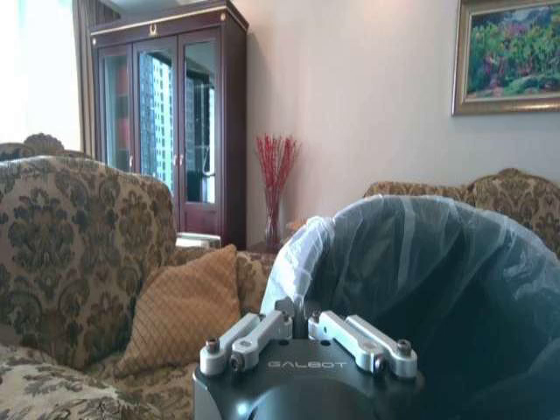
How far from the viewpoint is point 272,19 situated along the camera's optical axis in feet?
8.59

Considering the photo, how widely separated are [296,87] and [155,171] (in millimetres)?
1421

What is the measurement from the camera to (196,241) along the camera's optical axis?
6.785ft

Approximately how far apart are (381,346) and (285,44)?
272.7 centimetres

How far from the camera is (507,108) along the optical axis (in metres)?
2.08

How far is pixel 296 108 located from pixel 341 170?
58.8 cm

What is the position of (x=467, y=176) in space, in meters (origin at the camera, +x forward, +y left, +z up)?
(2.178, -1.414, 0.201)

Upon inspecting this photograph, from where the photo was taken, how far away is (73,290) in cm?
93.5

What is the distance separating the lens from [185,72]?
2491 millimetres

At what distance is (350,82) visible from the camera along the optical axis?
7.945ft

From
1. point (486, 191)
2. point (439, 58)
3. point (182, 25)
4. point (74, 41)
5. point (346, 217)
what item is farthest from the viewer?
point (74, 41)

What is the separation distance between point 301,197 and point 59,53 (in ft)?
8.15

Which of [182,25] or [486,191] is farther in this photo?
[182,25]

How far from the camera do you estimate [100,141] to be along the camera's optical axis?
112.20 inches

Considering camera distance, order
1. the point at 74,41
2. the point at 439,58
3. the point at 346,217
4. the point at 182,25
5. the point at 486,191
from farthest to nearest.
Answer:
the point at 74,41, the point at 182,25, the point at 439,58, the point at 486,191, the point at 346,217

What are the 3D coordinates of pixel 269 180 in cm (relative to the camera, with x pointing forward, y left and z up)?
(246.1, 12.0, 19.9)

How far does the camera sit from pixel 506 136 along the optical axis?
2095 mm

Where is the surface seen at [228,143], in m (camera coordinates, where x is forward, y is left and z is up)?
(2.436, 0.470, 0.433)

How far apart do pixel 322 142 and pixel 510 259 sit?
233.2 cm

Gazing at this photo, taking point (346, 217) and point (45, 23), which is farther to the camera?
point (45, 23)

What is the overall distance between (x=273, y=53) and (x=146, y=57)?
117.7cm

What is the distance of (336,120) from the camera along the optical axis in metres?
2.47

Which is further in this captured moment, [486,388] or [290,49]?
[290,49]
